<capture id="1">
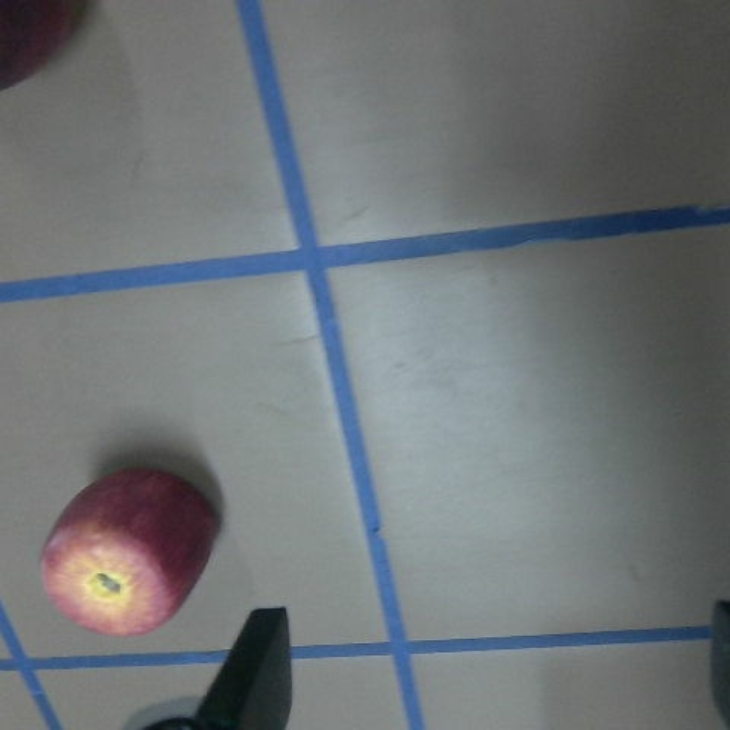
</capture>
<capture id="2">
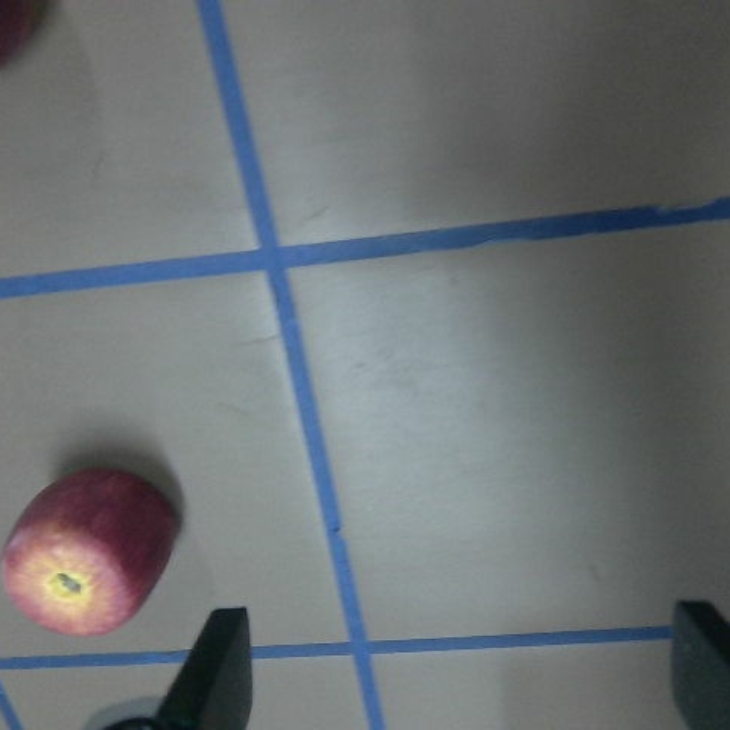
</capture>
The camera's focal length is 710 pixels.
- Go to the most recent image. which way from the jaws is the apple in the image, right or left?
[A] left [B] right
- A
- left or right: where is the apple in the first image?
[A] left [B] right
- A
